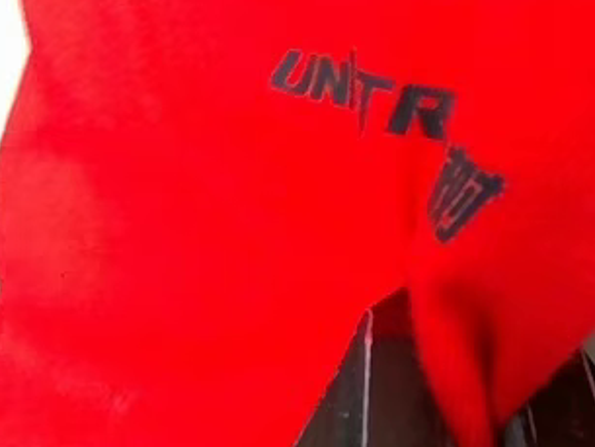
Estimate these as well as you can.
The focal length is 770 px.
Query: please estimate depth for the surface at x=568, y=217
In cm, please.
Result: 6.6
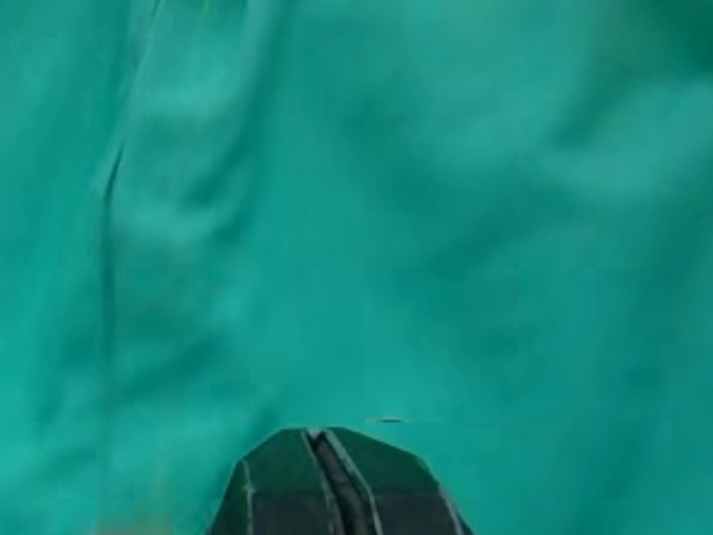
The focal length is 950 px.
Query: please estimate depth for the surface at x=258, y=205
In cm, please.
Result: 11.4
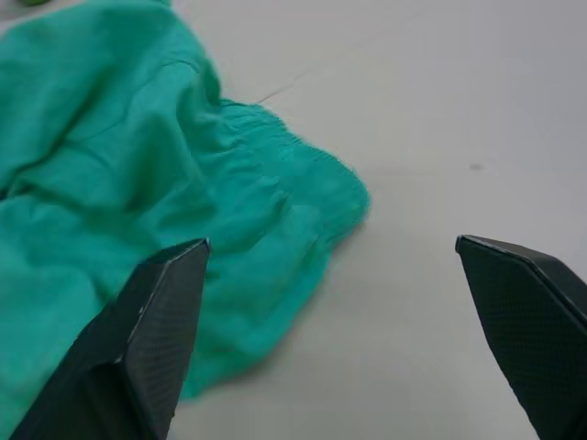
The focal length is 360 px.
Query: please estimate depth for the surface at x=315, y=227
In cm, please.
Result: 17.5
